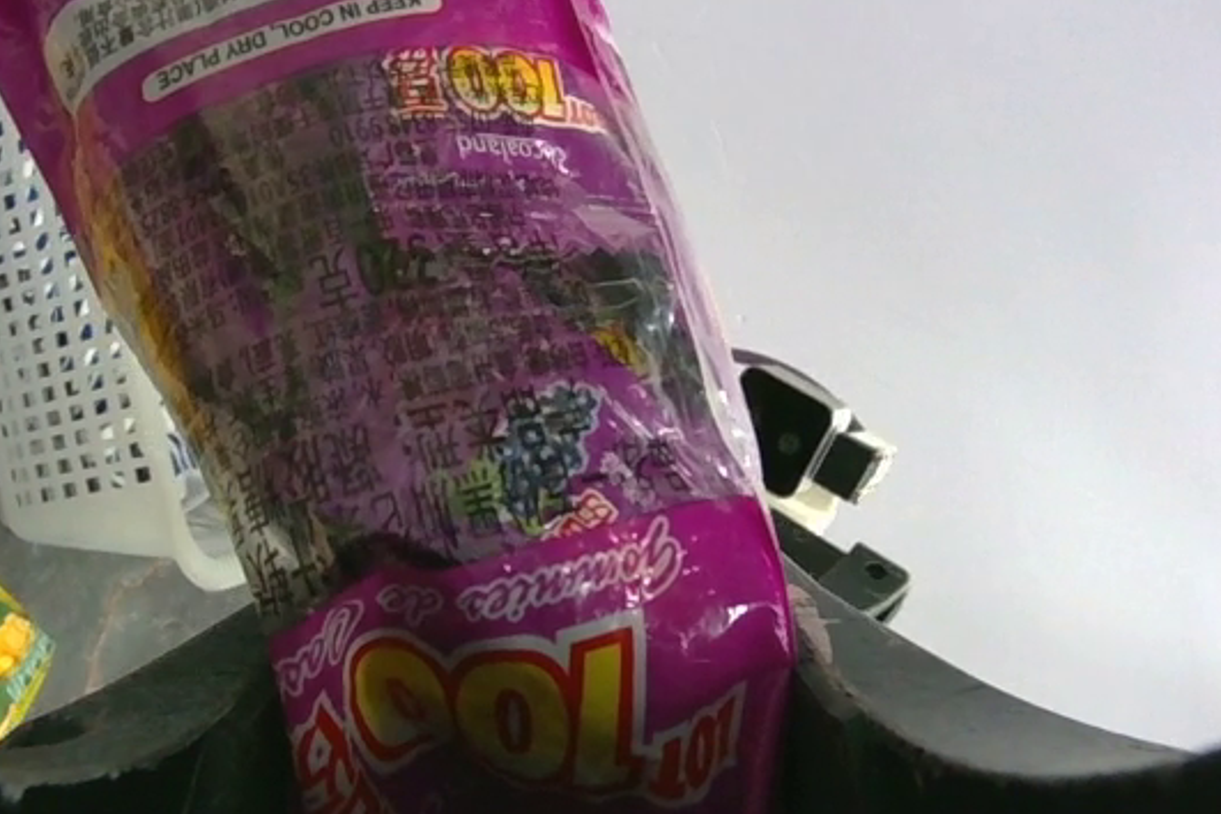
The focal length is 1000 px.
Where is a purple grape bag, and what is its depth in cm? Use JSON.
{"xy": [290, 35], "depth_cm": 9.5}
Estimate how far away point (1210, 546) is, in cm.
78.0
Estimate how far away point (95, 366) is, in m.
0.407
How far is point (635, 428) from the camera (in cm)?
9.0
